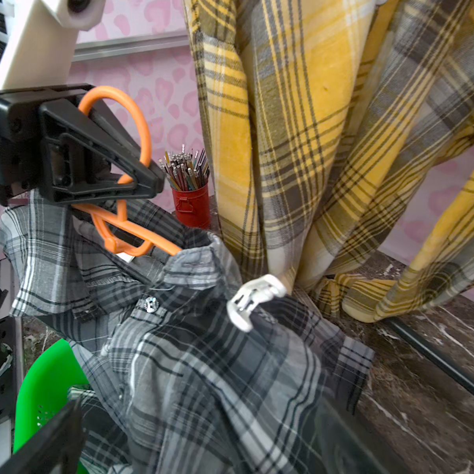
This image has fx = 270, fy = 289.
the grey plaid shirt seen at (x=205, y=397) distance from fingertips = 1.5 centimeters
